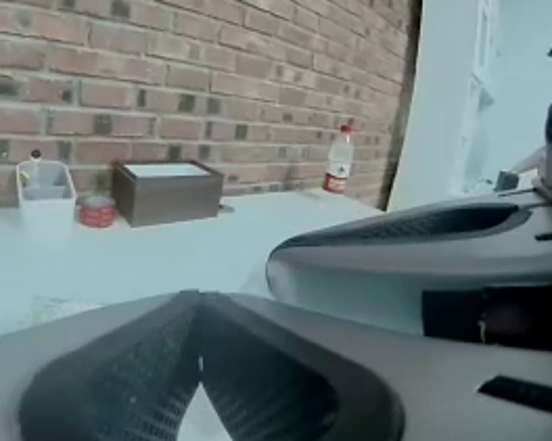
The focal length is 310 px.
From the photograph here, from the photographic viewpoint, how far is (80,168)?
534 mm

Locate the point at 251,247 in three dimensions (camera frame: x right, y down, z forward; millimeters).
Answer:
(-43, 51, 596)

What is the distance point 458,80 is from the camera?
1215 millimetres

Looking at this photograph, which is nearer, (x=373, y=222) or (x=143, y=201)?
(x=373, y=222)

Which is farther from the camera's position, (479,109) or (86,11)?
(479,109)

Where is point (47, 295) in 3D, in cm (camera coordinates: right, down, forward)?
(-26.6, 10.6, 32.4)

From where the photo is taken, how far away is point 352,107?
3.728ft

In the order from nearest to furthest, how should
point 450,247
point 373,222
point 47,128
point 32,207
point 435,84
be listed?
point 450,247, point 373,222, point 32,207, point 47,128, point 435,84

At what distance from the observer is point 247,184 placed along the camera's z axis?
2.924ft

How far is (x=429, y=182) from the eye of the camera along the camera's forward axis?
4.569 ft

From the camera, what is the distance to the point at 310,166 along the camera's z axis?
1073mm

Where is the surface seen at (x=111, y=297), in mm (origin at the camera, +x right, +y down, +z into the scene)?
(-197, 105, 365)

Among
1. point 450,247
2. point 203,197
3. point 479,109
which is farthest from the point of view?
point 479,109

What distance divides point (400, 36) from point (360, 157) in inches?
23.01

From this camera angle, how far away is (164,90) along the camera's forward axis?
59.4 cm

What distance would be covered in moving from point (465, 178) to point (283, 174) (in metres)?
1.078

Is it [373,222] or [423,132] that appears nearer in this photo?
[373,222]

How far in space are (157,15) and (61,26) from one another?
0.200 meters

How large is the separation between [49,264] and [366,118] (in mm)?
1206

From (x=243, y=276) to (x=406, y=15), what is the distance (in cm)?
141.6

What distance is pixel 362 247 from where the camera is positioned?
103 millimetres

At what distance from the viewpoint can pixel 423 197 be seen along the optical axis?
55.90 inches

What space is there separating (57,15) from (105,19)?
9.3 cm
